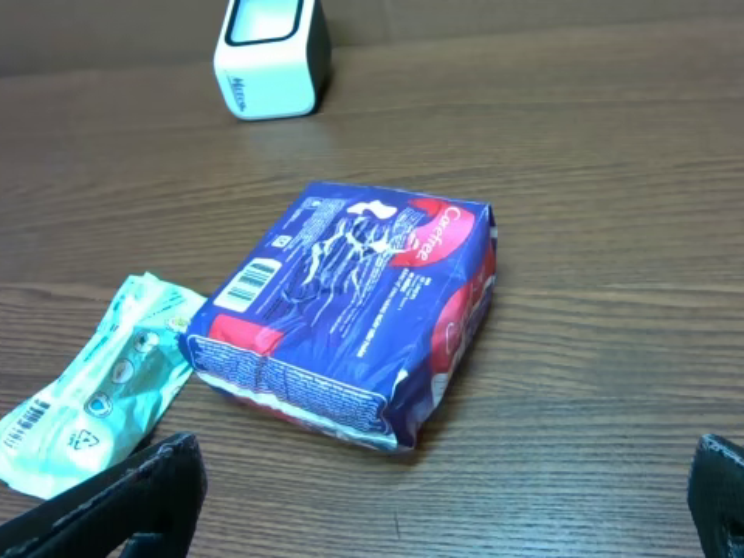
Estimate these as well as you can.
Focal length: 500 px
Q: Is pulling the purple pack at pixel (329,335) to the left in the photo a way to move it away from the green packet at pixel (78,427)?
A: no
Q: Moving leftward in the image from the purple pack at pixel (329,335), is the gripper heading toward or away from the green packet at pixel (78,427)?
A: toward
